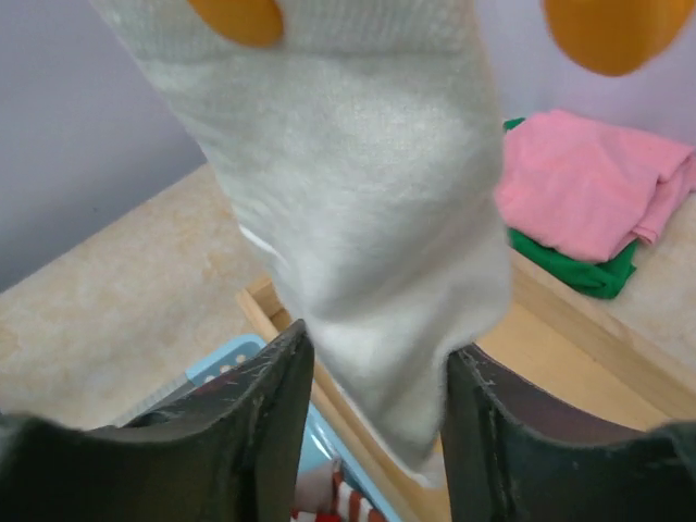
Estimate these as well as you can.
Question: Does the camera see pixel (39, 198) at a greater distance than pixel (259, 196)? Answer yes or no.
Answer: yes

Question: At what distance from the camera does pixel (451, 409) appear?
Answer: around 11.5 cm

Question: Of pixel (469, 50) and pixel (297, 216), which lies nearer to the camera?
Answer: pixel (469, 50)

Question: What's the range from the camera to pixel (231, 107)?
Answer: around 10.0 cm

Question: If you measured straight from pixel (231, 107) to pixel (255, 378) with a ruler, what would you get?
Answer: around 5.6 cm

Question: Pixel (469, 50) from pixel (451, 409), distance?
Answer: around 8.2 cm

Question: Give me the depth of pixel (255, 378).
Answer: around 9.6 cm

